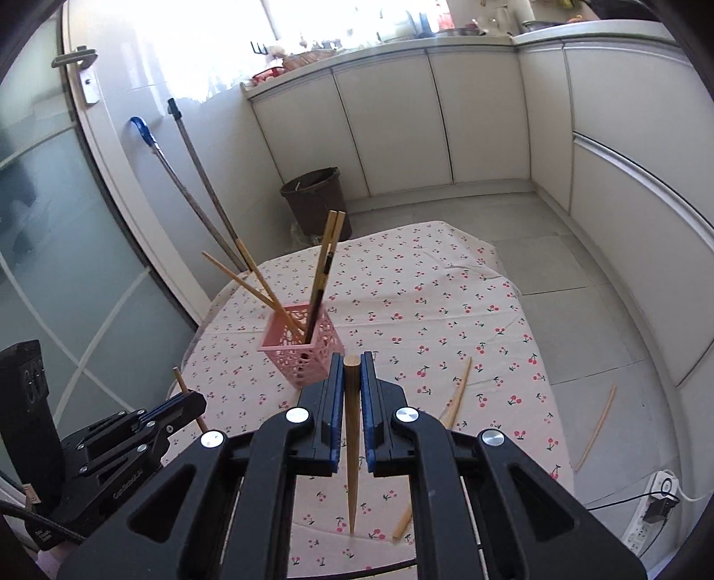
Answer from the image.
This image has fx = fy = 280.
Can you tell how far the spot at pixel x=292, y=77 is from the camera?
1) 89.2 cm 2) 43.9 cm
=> 1
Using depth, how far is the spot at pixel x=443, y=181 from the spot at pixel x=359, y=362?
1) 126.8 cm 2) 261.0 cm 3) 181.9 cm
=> 1
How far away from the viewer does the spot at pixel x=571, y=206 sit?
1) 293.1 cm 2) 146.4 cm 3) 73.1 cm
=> 3
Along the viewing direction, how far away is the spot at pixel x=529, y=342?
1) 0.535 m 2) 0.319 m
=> 2
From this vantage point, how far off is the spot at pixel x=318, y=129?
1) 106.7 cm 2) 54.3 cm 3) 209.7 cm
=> 1
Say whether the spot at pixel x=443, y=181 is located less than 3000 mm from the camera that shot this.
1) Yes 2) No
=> 1
